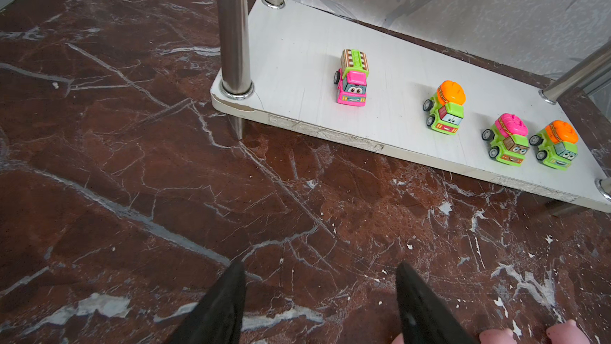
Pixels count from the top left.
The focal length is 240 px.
Input: If the wrist camera rolled 180 degrees about its lens axis, on which side of the pink-cab truck would the pink pig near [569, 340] appear, right or left?
Output: left
Input: To bring the pink pig toward the pink-cab truck, should the gripper drag it leftward in the image?
Output: yes
Input: Does a band rising from the image's bottom edge touch the pink pig before it touches the pink-cab truck?
Output: yes
